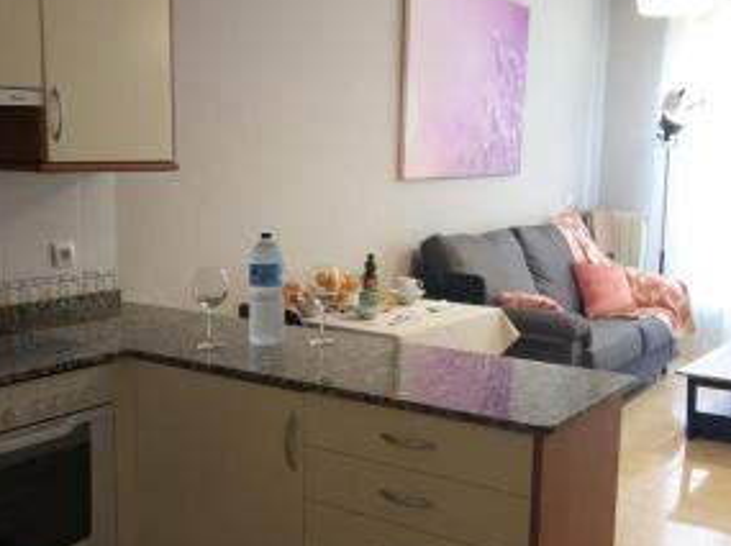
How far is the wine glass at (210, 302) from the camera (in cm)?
256.8
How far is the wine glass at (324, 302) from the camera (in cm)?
383.6
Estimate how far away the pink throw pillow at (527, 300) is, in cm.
482.4
